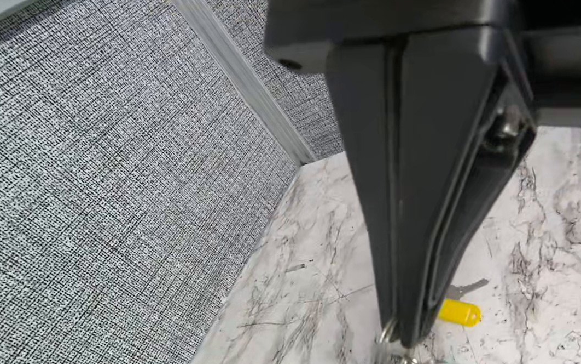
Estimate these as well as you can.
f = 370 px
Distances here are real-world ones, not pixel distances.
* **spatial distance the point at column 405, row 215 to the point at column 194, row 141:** 70 cm
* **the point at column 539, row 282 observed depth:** 30 cm
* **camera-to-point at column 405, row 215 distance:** 9 cm
